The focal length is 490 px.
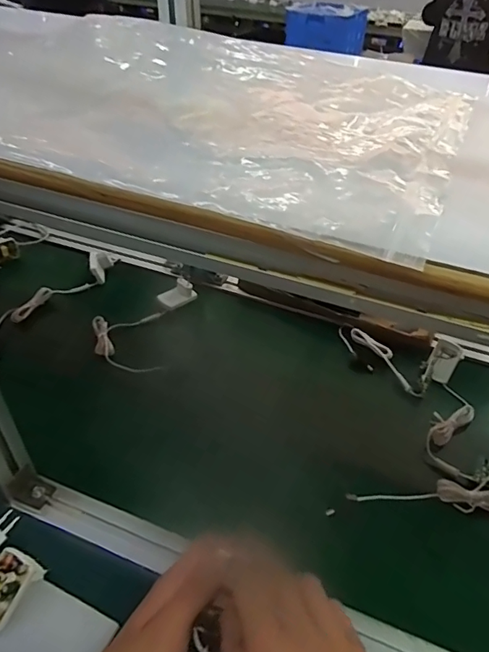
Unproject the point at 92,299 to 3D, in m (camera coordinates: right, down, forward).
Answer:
(-0.263, -0.049, 0.881)

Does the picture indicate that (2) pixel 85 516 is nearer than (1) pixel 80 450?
Yes

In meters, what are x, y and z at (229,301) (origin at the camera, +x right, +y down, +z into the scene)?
(-0.023, -0.044, 0.846)

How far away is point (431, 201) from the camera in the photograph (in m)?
0.264

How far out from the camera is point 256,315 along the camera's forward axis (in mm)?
834

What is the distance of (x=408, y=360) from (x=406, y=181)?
0.483 metres

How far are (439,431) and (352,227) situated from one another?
0.458 metres

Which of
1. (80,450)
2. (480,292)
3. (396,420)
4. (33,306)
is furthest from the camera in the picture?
(33,306)

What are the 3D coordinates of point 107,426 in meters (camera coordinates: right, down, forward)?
(-0.185, 0.136, 0.702)

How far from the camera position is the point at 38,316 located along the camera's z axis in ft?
2.746

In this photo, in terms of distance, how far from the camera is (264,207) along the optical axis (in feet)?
0.848

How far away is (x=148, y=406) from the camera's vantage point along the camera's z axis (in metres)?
0.742

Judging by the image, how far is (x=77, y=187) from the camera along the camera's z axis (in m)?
0.302

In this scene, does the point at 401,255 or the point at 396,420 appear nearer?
the point at 401,255

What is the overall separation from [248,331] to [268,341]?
3.9 cm

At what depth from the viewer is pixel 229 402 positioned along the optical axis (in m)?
0.785

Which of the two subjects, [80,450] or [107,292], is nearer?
[80,450]

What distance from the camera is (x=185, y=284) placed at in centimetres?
82.9

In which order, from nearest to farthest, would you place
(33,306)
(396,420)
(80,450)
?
(80,450), (396,420), (33,306)

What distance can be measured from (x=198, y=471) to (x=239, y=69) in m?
0.551

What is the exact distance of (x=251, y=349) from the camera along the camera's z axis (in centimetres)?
80.7

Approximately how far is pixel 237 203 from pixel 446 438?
50.0 centimetres

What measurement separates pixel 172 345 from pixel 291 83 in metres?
0.472
